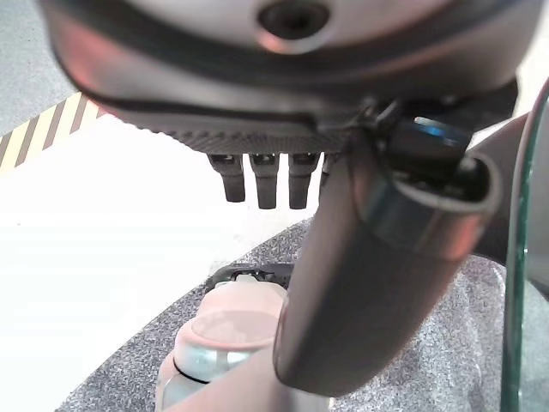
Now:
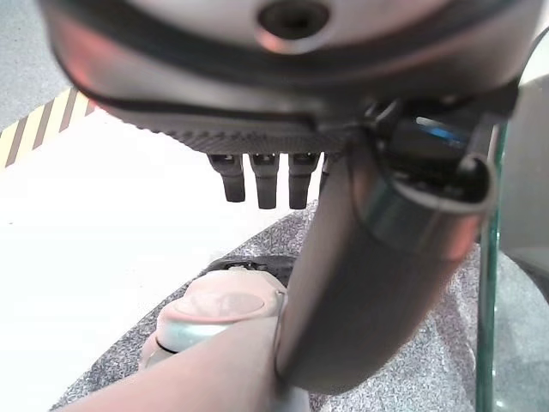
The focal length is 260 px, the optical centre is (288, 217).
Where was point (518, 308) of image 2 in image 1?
[525, 324]
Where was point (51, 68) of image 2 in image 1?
hidden
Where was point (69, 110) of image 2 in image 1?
[81, 111]
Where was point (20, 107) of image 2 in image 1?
[31, 107]
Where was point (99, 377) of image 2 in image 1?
[103, 382]
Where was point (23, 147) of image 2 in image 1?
[33, 147]
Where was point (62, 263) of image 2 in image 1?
[68, 266]
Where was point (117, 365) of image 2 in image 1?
[121, 371]
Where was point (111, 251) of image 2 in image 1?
[119, 255]
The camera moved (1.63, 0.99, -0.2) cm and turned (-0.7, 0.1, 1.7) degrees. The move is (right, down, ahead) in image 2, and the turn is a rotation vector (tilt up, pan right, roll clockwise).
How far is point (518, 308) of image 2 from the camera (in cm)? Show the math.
Same point in image 1: (525, 324)
Lens distortion: small
Corrected for the turn = (525, 324) rotated by (0.7, -0.1, -1.7) degrees = (526, 313)
Shift in x = 526 − 518 = 8 px, too small to triangulate
Depth by eye ≈ 53.6 cm
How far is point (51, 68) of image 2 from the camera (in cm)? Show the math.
Same point in image 1: hidden, so can't triangulate
Depth by eye ≈ 53.5 cm
